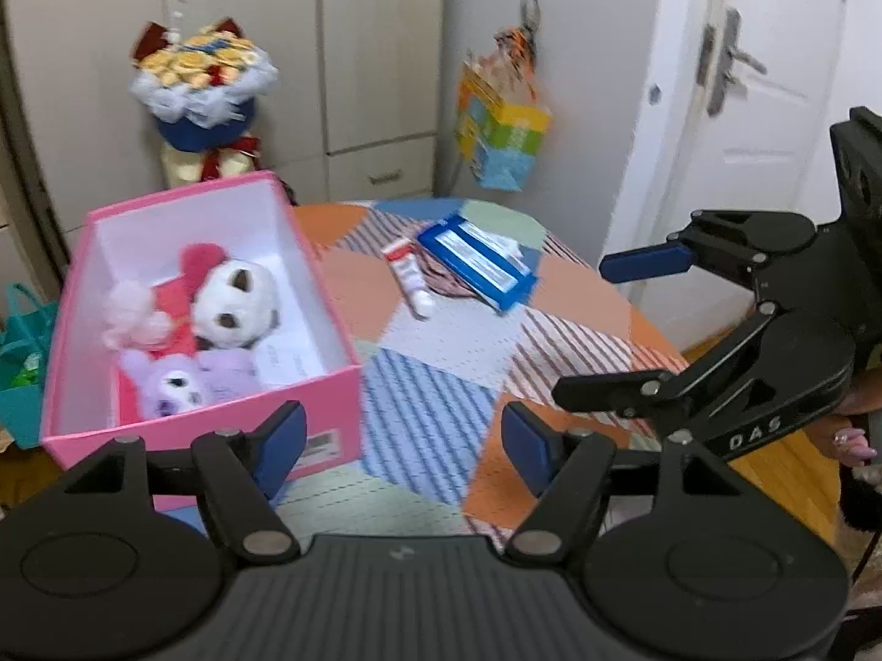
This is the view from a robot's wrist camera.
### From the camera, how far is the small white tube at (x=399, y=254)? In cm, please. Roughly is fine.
52 cm

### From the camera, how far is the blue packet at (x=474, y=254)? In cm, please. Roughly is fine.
48 cm

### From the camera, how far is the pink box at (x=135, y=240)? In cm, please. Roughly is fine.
43 cm

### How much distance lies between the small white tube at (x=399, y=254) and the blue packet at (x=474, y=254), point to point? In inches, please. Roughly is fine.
3 in

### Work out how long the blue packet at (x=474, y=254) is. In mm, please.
127 mm

